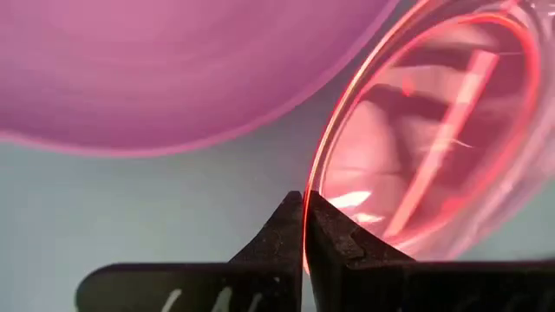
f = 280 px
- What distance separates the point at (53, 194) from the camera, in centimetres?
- 12.6 centimetres
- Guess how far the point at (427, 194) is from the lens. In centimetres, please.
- 14.9 centimetres
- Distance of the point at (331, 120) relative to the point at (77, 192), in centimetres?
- 12.0 centimetres
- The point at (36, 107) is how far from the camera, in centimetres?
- 9.3 centimetres
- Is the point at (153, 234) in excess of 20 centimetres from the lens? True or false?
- False
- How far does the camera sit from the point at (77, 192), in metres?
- 0.127 metres
